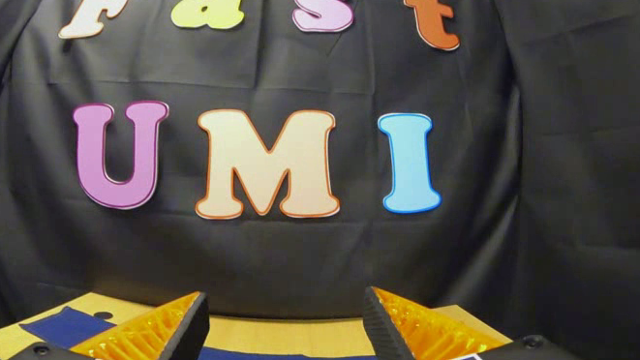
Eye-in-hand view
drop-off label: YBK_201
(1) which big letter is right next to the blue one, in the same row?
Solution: the cream-colored m is next to the blue i.
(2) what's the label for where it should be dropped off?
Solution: YBK_201
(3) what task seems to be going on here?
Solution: no clear task is underway; the open gripper is just facing a display of letters.
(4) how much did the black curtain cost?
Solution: can't tell from the photo
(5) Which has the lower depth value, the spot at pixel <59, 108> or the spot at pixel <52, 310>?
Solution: The spot at pixel <52, 310>.
